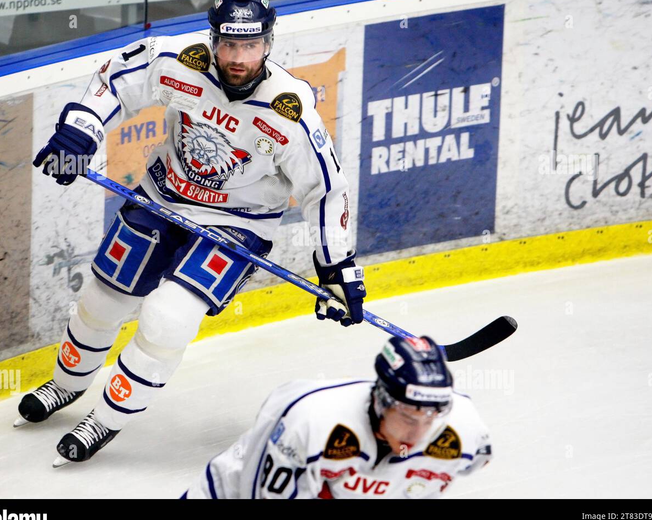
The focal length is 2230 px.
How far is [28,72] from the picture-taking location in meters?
7.48

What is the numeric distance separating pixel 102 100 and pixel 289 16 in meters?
2.28

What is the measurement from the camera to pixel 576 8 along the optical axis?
10.1m

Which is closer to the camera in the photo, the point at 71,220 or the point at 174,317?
the point at 174,317

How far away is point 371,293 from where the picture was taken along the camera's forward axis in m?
9.88

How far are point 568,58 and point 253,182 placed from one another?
3.75m

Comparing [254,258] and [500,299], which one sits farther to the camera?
[500,299]

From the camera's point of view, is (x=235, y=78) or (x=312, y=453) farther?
(x=235, y=78)

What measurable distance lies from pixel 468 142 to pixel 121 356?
3.69 meters

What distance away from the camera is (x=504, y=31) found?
9870 millimetres

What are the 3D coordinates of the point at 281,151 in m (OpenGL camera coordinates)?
(-0.13, 0.32, -6.57)

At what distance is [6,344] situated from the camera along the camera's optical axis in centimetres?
778

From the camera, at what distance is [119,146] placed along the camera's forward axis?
323 inches

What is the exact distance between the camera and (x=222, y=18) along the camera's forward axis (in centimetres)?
614

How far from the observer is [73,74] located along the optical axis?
25.4ft

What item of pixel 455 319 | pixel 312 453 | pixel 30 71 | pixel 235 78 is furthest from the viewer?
pixel 455 319

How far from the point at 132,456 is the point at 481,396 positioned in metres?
1.57

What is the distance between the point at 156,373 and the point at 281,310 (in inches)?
114

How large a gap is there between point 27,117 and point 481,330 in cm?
170

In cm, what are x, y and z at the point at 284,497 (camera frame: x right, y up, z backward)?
(-8, -45, -426)

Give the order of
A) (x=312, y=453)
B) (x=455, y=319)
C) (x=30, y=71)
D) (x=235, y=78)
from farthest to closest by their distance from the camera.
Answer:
(x=455, y=319) → (x=30, y=71) → (x=235, y=78) → (x=312, y=453)

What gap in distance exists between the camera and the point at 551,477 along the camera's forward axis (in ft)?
23.3

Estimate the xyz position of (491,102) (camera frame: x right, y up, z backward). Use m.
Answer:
(0.74, 0.71, -10.00)
